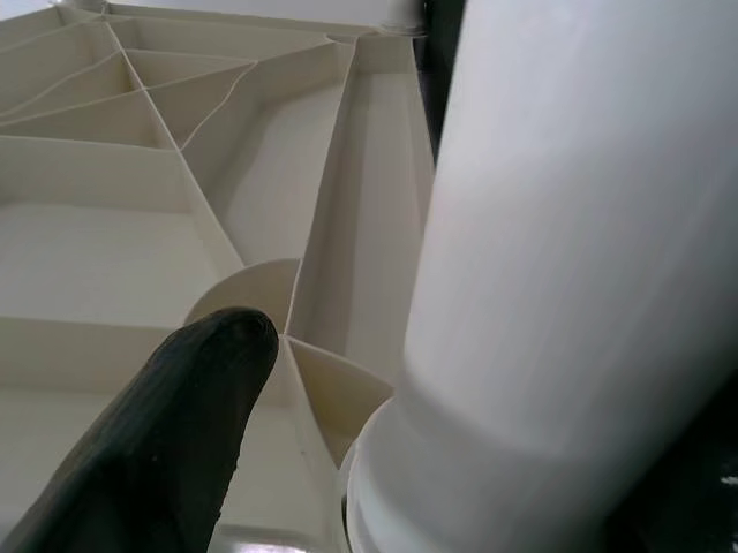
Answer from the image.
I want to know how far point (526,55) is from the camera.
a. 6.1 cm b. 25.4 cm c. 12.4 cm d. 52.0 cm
a.
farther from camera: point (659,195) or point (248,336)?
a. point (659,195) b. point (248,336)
b.
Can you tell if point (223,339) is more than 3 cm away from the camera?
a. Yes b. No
a.
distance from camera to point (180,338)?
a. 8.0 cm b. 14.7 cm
a.
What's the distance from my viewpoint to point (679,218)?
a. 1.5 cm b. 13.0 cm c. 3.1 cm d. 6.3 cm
d.
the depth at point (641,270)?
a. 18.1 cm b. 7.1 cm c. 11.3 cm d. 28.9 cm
b.
